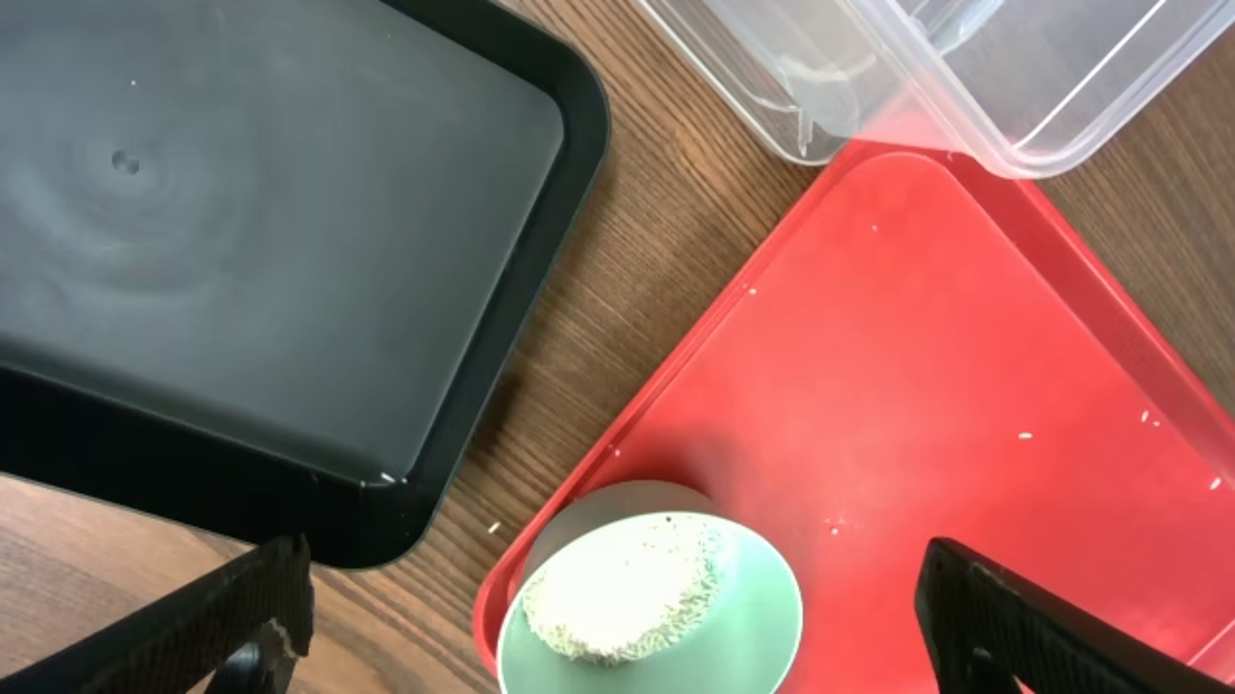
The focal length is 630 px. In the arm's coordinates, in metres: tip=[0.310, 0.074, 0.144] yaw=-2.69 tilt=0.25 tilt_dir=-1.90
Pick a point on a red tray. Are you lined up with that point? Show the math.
Red tray: pixel (923, 386)
Spot straight below the gripper: (547, 325)
Gap right in the image ~ 0.165 m
Gap up in the image ~ -0.032 m
Image right, in the arm's axes = (cos(yaw), sin(yaw)) = (cos(-2.69), sin(-2.69)) = (-0.900, -0.436)
Image up, in the arm's axes = (-sin(yaw), cos(yaw)) = (0.436, -0.900)
Move = gap right * image right + gap up * image up = 0.165 * (-0.900, -0.436) + (-0.032) * (0.436, -0.900) = (-0.162, -0.043) m
Goal = tip + move = (0.310, 0.074) + (-0.162, -0.043) = (0.148, 0.031) m
Distance to move = sqrt((-0.162)**2 + (-0.043)**2) = 0.168 m
Lined up (within 0.02 m)? 0.168 >= 0.02, so no
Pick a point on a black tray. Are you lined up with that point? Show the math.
Black tray: pixel (255, 355)
Spot straight below the gripper: (547, 325)
Gap right in the image ~ -0.105 m
Gap up in the image ~ -0.007 m
Image right, in the arm's axes = (cos(yaw), sin(yaw)) = (cos(-2.69), sin(-2.69)) = (-0.900, -0.436)
Image up, in the arm's axes = (-sin(yaw), cos(yaw)) = (0.436, -0.900)
Move = gap right * image right + gap up * image up = -0.105 * (-0.900, -0.436) + (-0.007) * (0.436, -0.900) = (0.091, 0.052) m
Goal = tip + move = (0.310, 0.074) + (0.091, 0.052) = (0.401, 0.126) m
Distance to move = sqrt(0.091**2 + 0.052**2) = 0.105 m
Lined up (within 0.02 m)? 0.105 >= 0.02, so no
